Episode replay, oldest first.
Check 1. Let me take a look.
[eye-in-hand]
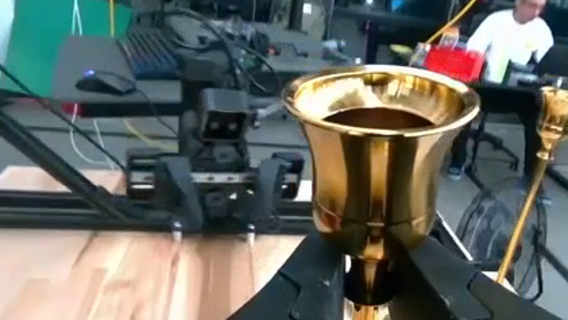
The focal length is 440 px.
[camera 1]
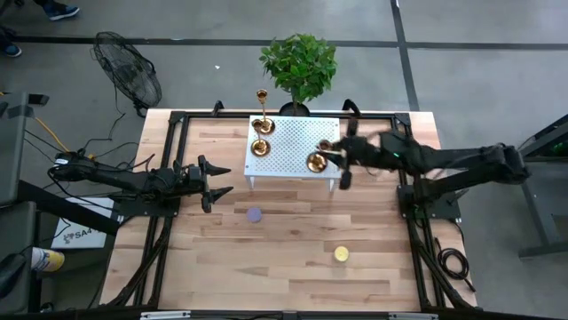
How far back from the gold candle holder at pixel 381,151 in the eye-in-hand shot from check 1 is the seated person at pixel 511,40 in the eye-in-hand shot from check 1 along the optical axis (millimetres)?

The gap is 2429 millimeters.

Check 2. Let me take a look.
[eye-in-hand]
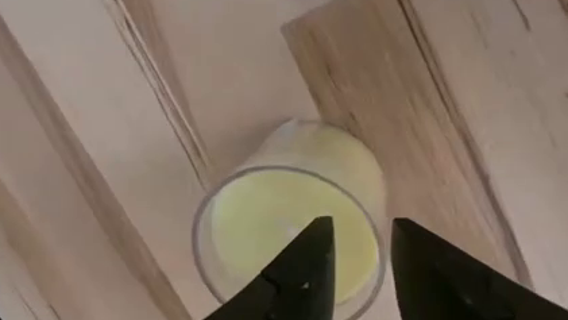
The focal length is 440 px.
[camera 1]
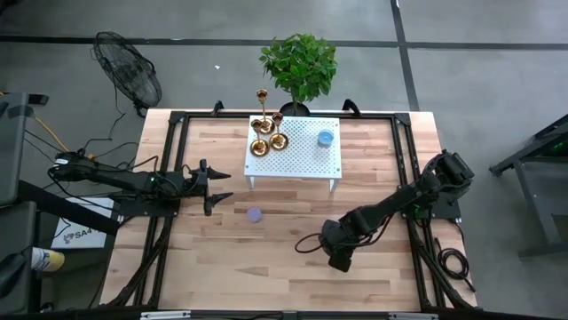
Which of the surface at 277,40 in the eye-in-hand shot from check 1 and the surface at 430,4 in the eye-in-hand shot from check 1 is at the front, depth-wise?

The surface at 277,40 in the eye-in-hand shot from check 1 is nearer.

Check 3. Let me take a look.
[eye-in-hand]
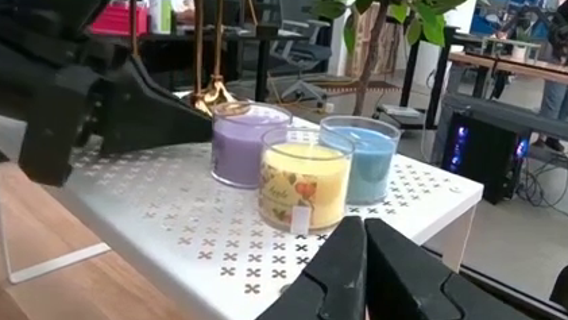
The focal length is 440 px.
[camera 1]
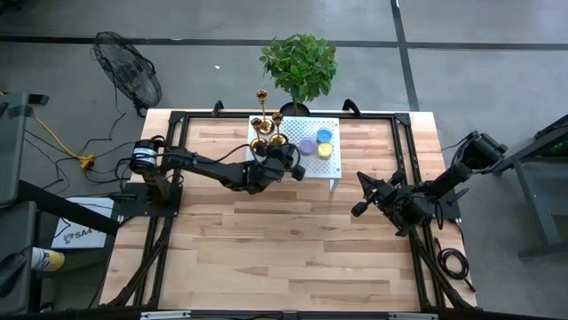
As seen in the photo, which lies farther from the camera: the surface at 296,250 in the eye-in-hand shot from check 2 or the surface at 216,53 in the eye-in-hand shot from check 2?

The surface at 216,53 in the eye-in-hand shot from check 2 is the more distant one.

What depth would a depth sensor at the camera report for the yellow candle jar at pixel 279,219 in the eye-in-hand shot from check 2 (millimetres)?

The depth is 120 millimeters.

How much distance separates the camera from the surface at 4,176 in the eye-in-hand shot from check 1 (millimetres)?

Depth: 774 millimeters.

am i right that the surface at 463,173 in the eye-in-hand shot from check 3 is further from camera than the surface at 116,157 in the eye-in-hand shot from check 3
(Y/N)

Y

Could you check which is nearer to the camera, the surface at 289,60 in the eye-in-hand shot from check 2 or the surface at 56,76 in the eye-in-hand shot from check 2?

Closer: the surface at 289,60 in the eye-in-hand shot from check 2

